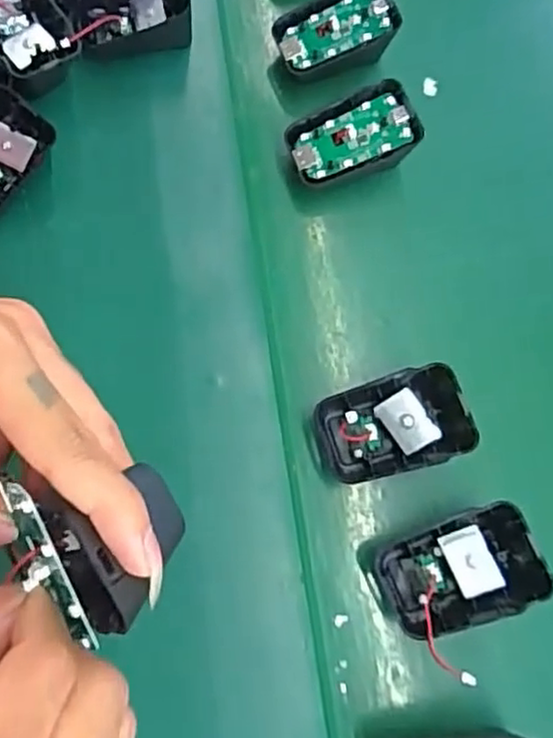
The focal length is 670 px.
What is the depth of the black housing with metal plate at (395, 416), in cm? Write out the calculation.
Opposite edges: (317, 454), (465, 404)
Real size ~ 7.6 cm
Apparent size = sqrt((465 - 317)**2 + (454 - 404)**2) = 156 px
Distance from the camera = focal length * real size / apparent size = 670 * 7.6 / 156 = 32.6 cm
